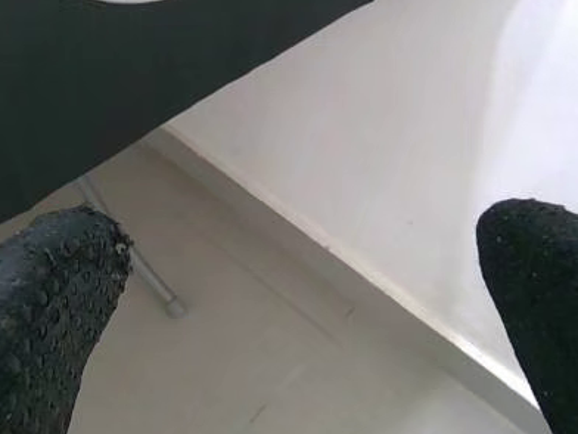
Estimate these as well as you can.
Query: Say whether the spot at x=561, y=375 sits closer to the lens than the spot at x=164, y=297 does.
Result: Yes.
Query: Say the depth of the spot at x=55, y=269.
Result: 7.4 cm.
Query: Guess how far the spot at x=112, y=225 is from the lens.
Result: 9.3 cm.
Query: the depth at the spot at x=168, y=315?
Result: 96.3 cm.
Query: From the camera, how far is the spot at x=395, y=301?
Result: 96.9 cm.
Query: what is distance between the spot at x=401, y=273 and the spot at x=164, y=297
Result: 37.6 cm.
